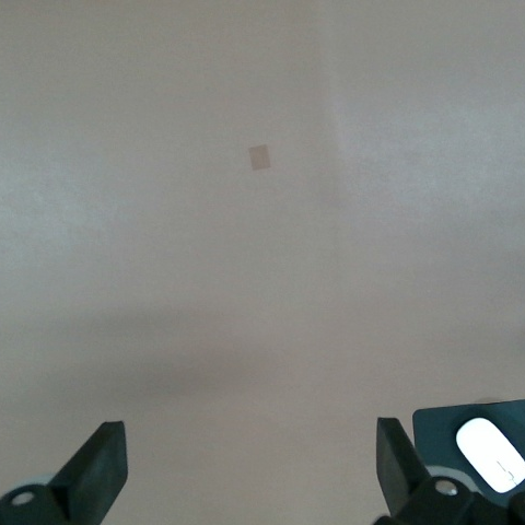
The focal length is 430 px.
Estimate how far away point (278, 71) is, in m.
0.53
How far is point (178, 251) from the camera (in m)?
0.56
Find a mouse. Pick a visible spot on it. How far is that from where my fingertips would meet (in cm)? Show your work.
Where the fingertips would meet: at (253, 427), depth ≈ 16.4 cm
Mouse: at (492, 455), depth ≈ 55.3 cm
Ahead = object depth − fingertip depth = 55.3 − 16.4 = 38.9 cm
Right of the fingertips ≈ 29.0 cm
Down from the fingertips ≈ 18.5 cm
Total distance = √(ahead² + right² + down²) = √(38.9² + 29.0² + 18.5²) = 51.9 cm
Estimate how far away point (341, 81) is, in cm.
53.3
